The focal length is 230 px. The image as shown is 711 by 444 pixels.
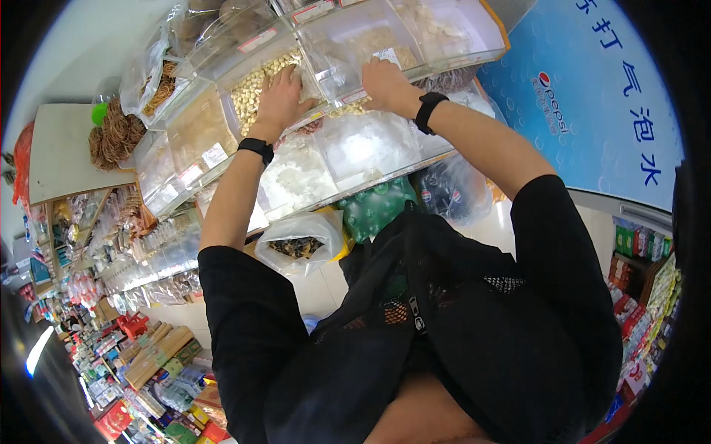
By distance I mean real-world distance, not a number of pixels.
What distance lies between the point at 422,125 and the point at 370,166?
0.435 metres

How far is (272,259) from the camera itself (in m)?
0.853

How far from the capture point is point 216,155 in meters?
0.494

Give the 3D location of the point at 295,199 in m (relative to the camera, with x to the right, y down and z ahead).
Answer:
(-0.163, -0.065, 0.778)

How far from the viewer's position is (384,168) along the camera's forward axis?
76.3 cm

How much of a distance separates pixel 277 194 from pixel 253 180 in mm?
478

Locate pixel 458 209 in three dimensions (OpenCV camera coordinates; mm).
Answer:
(432, -34, 772)

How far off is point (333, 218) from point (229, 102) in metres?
0.572

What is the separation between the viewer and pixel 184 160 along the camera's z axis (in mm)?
498

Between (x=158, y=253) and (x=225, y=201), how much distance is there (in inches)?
44.42

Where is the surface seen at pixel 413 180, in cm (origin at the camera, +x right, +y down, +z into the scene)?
(30.1, -16.1, 92.9)

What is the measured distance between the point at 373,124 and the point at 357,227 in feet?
1.355

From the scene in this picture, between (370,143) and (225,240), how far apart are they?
574 mm

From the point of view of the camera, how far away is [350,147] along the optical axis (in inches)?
29.18

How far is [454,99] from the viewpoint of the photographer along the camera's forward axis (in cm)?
56.5

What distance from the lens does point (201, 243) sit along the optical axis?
10.99 inches

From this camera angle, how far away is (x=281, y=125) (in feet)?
1.258

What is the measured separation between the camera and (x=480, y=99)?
54.4 centimetres
